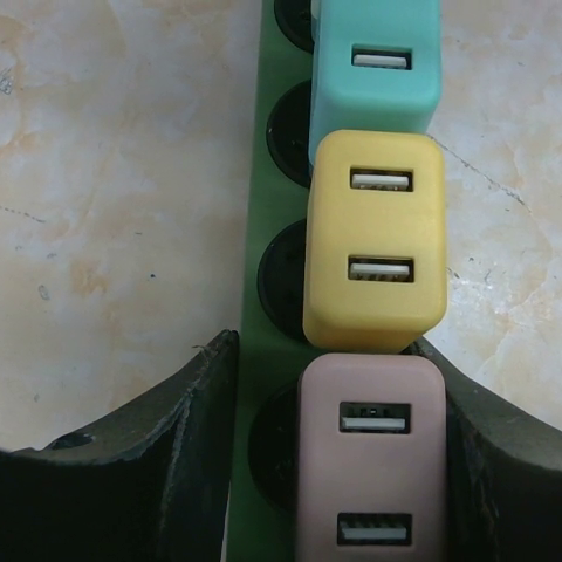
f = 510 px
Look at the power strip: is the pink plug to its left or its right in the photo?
Right
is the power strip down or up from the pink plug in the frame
Up
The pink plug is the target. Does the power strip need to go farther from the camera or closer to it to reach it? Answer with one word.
Closer
